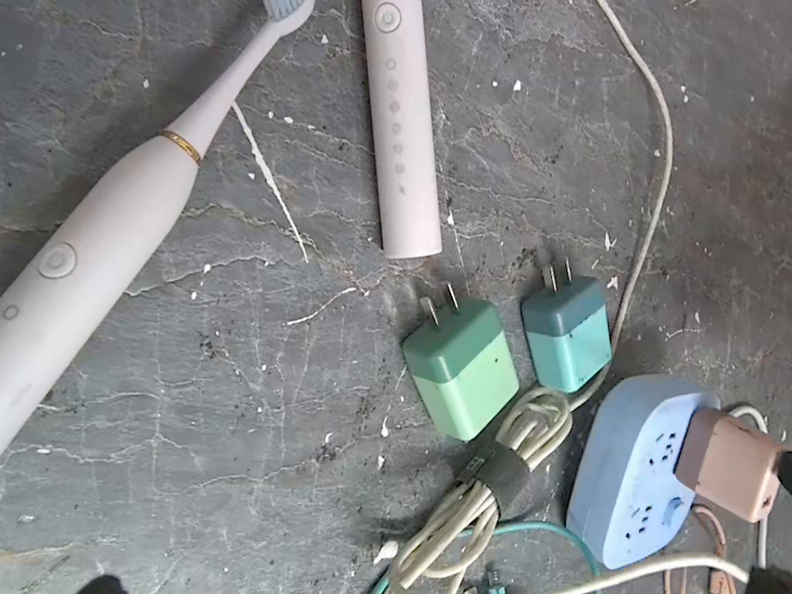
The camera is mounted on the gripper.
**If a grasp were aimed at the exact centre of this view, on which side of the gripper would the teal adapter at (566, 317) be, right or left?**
right

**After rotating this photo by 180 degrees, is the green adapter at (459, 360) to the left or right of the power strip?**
right

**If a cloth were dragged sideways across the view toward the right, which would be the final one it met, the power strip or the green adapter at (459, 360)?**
the power strip

